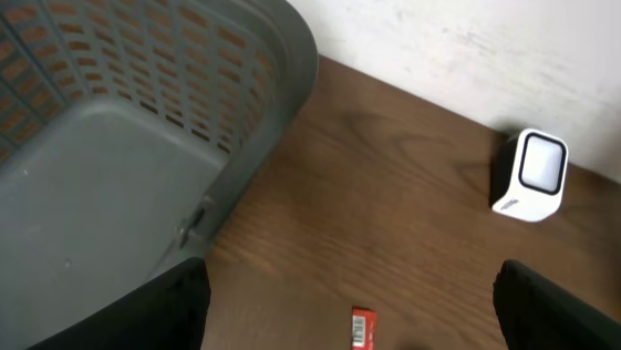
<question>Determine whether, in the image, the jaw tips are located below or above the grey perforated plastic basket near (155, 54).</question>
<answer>The jaw tips appear below the grey perforated plastic basket near (155, 54) in the image.</answer>
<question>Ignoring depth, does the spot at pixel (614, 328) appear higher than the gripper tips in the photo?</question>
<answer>No.</answer>
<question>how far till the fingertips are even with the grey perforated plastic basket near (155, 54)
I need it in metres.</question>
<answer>0.307 m more.</answer>
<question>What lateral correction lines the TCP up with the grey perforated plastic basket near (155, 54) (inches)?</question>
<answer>Looks like 8.0 in left.</answer>
